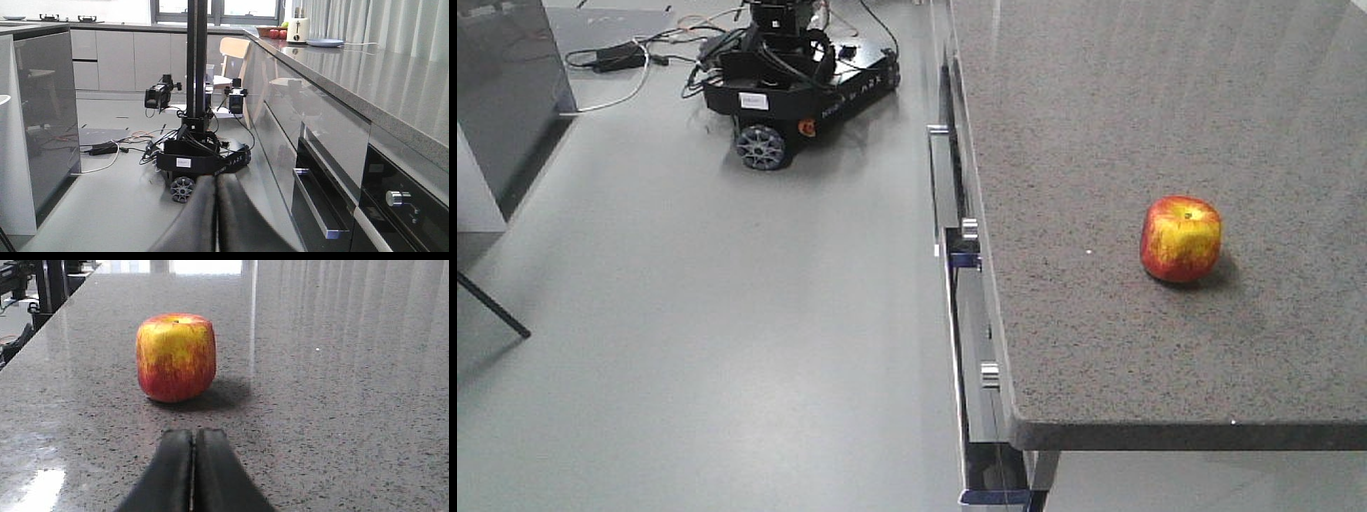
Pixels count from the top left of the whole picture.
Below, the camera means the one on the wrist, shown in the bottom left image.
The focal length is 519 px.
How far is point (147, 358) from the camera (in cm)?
40.8
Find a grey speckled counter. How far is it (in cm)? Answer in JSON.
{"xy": [365, 334], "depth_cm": 57.8}
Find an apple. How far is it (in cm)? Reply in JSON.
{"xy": [176, 358], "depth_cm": 40.3}
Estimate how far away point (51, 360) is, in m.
0.520
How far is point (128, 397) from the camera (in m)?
0.435
